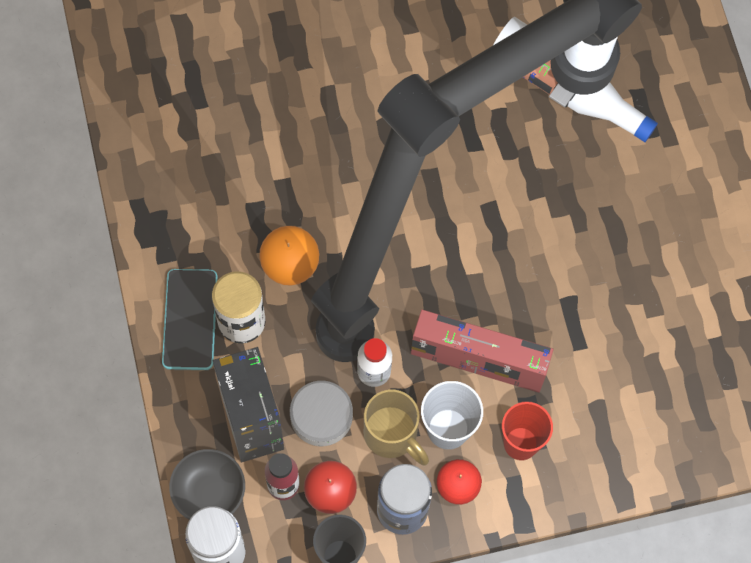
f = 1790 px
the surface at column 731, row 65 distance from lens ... 2.62 metres.
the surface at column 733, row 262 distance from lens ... 2.52 metres.
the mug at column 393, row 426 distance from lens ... 2.43 metres.
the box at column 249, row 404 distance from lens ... 2.27 metres.
